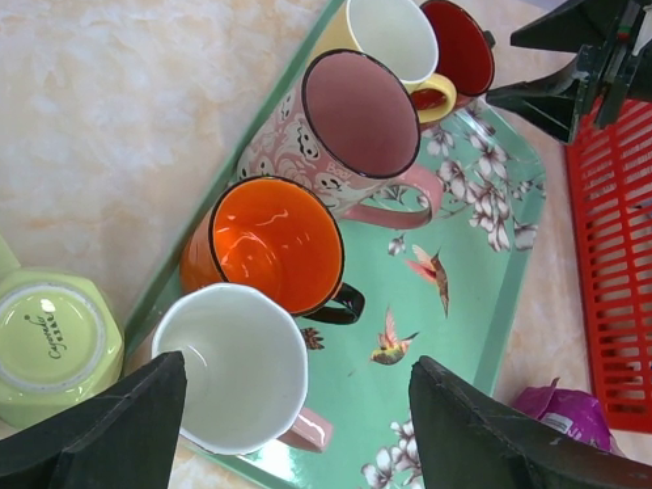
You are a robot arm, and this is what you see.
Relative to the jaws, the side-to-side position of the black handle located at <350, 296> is 3.6 cm right.
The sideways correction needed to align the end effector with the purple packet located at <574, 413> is 23.8 cm right.
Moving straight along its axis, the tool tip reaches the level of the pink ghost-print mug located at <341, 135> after 20.4 cm.
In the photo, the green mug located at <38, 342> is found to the left of the gripper.
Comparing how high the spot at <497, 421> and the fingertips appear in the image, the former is lower.
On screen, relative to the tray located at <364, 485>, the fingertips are higher.
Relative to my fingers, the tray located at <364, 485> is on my right.
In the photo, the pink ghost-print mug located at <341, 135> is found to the right of the gripper.
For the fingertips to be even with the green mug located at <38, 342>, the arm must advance 4.5 cm.
